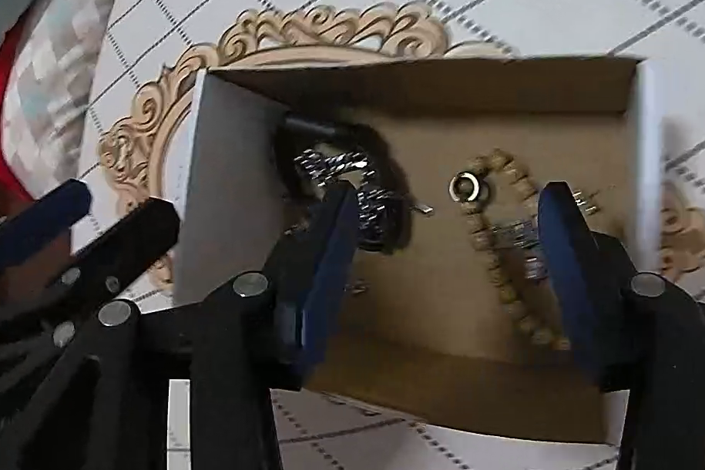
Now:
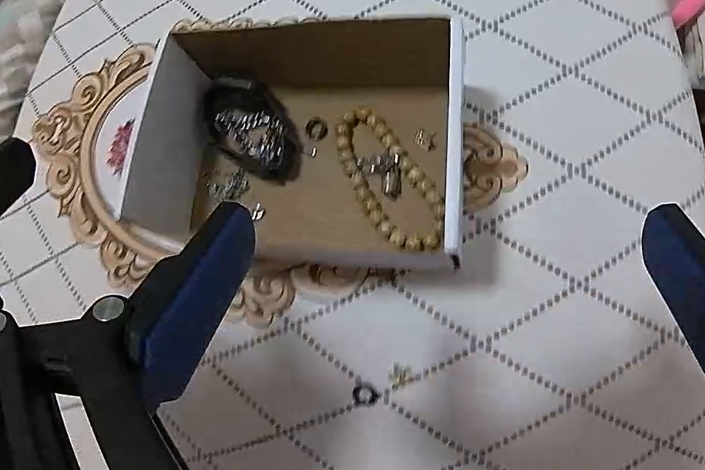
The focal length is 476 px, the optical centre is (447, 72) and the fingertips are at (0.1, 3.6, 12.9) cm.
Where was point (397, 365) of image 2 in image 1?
out of view
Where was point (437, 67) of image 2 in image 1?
[607, 95]
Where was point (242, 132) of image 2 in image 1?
[330, 181]
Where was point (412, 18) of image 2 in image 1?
[585, 56]
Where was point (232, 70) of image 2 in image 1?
[311, 101]
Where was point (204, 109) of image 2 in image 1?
[276, 149]
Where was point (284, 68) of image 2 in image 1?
[387, 92]
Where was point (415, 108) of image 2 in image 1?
[573, 152]
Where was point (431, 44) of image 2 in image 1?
[604, 73]
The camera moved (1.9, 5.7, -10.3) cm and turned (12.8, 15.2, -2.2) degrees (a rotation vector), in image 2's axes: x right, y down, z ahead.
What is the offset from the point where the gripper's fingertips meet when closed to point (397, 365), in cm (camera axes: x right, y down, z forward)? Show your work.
Match in image 1: out of view, so can't triangulate
Depth ≈ 22.3 cm
Right of the camera ≈ -2.7 cm
Down from the camera ≈ 16.0 cm
Offset = (right, down, depth) - fingertips = (-2.7, 16.0, 22.3) - (0.1, 3.6, 12.9) = (-2.8, 12.4, 9.4) cm
Between the fingers? no
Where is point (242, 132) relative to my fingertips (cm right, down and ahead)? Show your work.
Match in image 1: (330, 181)
Lens distortion: significant, but it mostly cancels in the depth
Corrected for the turn = (330, 181) rotated by (-12.8, -15.2, 2.2) degrees = (157, 314)
Disparity in y = 314 - 132 = 182 px
Pixels from centre = 314 - 72 = 242 px
Depth = (focal length · move down - pixels from centre · move ahead) / disparity = (476 · 5.7 - 242 · (-10.3)) / 182 = (2713.2 - (-2492.6)) / 182 = 5205.8 / 182 = 28.6 cm
Right of the camera ≈ -13.3 cm
Down from the camera ≈ 3.9 cm
Offset = (right, down, depth) - fingertips = (-13.3, 3.9, 28.6) - (0.1, 3.6, 12.9) = (-13.4, 0.3, 15.7) cm
Between the fingers? no
